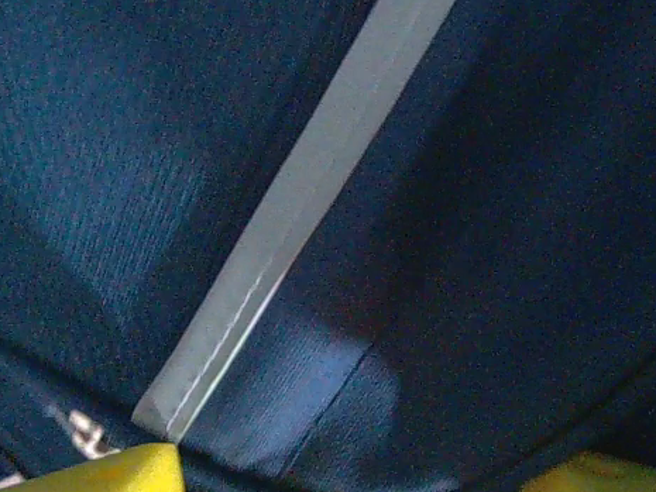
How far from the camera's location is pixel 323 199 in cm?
8.3

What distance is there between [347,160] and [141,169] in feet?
0.111

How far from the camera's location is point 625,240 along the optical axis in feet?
0.258

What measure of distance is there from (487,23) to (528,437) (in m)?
0.062

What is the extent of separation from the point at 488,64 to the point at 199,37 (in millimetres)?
42

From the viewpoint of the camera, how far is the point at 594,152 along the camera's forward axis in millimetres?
77

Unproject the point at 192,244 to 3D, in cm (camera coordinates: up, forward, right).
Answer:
(0.0, 9.1, -2.2)

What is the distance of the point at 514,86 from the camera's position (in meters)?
0.076

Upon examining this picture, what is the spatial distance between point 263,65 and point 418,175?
0.027m

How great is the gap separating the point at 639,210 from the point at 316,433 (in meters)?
0.063

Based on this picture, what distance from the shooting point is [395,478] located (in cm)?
9.2

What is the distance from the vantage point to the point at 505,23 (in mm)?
73

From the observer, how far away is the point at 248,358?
3.64 inches

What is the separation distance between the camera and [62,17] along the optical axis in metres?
0.087

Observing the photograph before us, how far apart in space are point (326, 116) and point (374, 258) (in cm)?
2.2

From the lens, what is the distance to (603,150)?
76 mm

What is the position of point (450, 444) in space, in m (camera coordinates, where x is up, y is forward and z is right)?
(-0.033, 0.089, 0.020)

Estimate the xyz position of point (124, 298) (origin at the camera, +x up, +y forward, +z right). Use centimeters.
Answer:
(-0.9, 9.7, -3.5)
